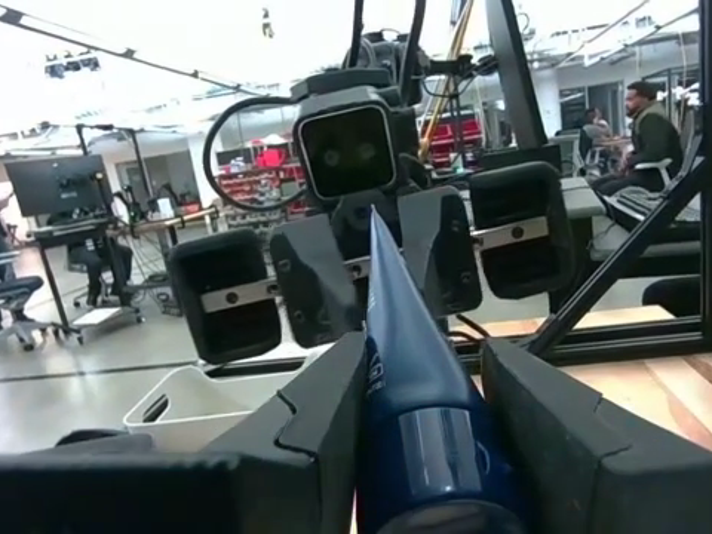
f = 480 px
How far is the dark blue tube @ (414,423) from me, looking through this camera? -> 8.3 centimetres
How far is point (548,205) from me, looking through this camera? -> 22.4 centimetres
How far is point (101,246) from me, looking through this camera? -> 422.6 centimetres
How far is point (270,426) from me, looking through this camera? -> 6.6 centimetres
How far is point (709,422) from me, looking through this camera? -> 43.5 centimetres
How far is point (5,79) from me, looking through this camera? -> 441.4 centimetres
